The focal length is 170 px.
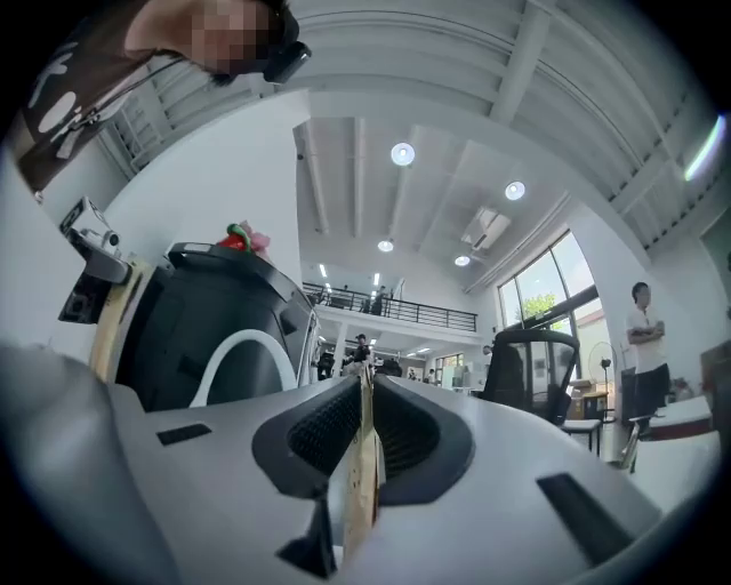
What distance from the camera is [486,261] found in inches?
228.63

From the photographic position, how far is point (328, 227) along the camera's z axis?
24.909ft

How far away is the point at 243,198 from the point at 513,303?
7510mm

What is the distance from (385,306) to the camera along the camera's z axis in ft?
23.143

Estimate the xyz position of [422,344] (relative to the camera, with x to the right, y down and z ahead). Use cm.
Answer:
(254.7, 242.2, 757.9)

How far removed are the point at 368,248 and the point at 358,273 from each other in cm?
123.7

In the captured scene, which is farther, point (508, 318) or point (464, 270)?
point (464, 270)

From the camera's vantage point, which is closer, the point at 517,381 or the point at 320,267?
the point at 517,381

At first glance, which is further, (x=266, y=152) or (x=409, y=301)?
(x=409, y=301)

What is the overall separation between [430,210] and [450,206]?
2.447 ft

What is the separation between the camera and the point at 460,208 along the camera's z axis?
5.153m

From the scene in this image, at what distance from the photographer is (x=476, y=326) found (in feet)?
21.779

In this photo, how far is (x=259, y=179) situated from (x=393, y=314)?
6.249 metres

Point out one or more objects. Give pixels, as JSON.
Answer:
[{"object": "pale wooden toothbrush handle", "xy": [360, 469]}]

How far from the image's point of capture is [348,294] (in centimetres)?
755.0

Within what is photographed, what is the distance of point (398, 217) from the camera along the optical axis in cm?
620.1

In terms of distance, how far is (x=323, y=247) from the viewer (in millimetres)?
7646

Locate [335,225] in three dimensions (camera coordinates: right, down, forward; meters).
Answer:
(-1.436, -3.015, 7.421)
